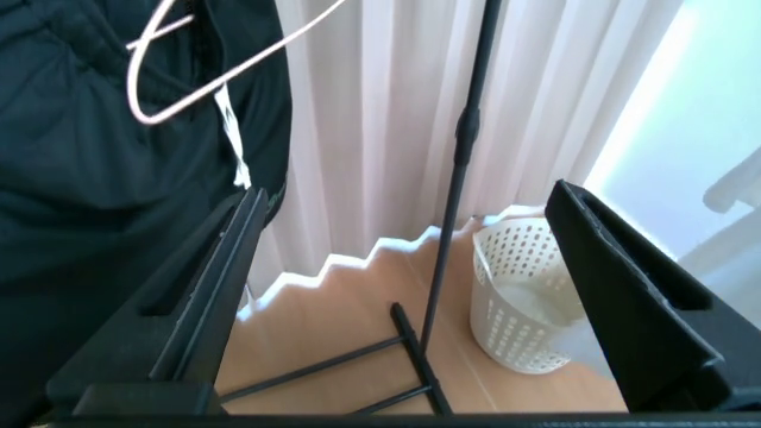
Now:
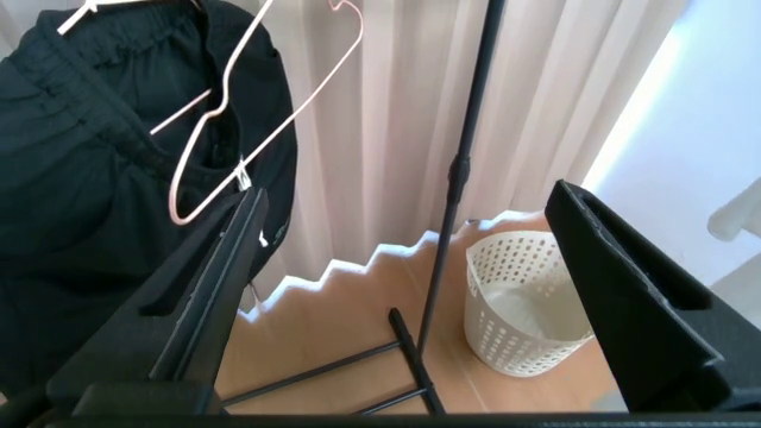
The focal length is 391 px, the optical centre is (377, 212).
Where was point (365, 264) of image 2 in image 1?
[365, 258]
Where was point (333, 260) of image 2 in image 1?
[331, 255]
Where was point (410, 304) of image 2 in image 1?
[413, 299]
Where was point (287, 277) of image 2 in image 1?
[283, 274]
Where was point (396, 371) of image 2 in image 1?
[399, 368]
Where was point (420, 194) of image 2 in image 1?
[422, 182]
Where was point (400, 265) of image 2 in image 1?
[401, 260]
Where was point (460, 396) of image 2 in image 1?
[467, 394]
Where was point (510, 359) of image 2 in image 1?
[521, 353]
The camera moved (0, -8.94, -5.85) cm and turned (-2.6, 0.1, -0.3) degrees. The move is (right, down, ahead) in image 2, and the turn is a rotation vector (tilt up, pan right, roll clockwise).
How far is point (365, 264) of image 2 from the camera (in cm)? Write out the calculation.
In image 1: (365, 258)
Lens distortion: small
Corrected for the turn = (365, 258) rotated by (2.6, -0.1, 0.3) degrees = (364, 240)
Parallax in y = 240 - 264 = -24 px
Pixels from centre = 240 - 212 = 28 px
Depth = (focal length · move down - pixels from centre · move ahead) / parallax = (391 · (-8.94) - 28 · (-5.85)) / (-24) = (-3495.54 - (-163.8)) / (-24) = -3331.74 / (-24) = 138.8 cm
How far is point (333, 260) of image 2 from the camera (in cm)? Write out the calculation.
In image 1: (331, 255)
Lens distortion: small
Corrected for the turn = (331, 255) rotated by (2.6, -0.1, 0.3) degrees = (330, 237)
Parallax in y = 237 - 260 = -23 px
Pixels from centre = 237 - 212 = 25 px
Depth = (focal length · move down - pixels from centre · move ahead) / parallax = (391 · (-8.94) - 25 · (-5.85)) / (-23) = (-3495.54 - (-146.25)) / (-23) = -3349.29 / (-23) = 145.6 cm
